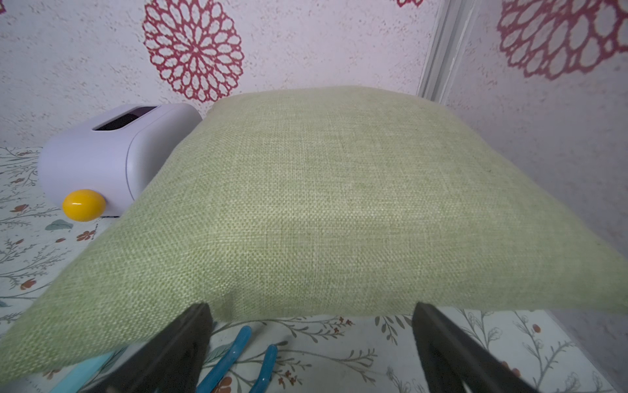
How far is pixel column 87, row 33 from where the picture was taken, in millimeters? 384 millimeters.
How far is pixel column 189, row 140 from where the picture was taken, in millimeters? 192 millimeters.
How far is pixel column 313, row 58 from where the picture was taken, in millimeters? 434 millimeters.
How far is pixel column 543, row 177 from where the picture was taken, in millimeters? 275 millimeters.
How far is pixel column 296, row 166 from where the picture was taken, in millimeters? 151 millimeters.
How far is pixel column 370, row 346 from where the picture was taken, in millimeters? 185 millimeters.
